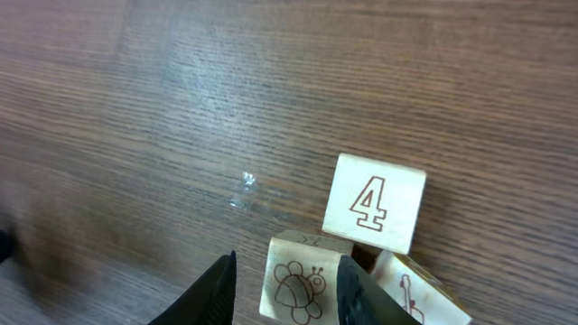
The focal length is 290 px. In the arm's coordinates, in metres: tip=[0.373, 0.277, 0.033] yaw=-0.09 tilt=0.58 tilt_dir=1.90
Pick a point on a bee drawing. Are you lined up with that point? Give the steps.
Bee drawing: at (298, 288)
Where the gripper would land: (294, 260)
Error right in the picture ≈ 0.001 m
Error up in the picture ≈ -0.010 m
Picture right, in the arm's axes = (cos(yaw), sin(yaw)) = (cos(-0.09), sin(-0.09)) = (0.996, -0.090)
Picture up, in the arm's axes = (-sin(yaw), cos(yaw)) = (0.090, 0.996)
Move = error right · picture right + error up · picture up = 0.001 · (0.996, -0.090) + (-0.010) · (0.090, 0.996) = (0.000, -0.010) m
Goal = tip + move = (0.373, 0.277) + (0.000, -0.010) = (0.373, 0.267) m
Length of the move = √(0.000² + (-0.010)²) = 0.010 m
Lined up (within 0.02 m)? 0.010 < 0.02, so yes
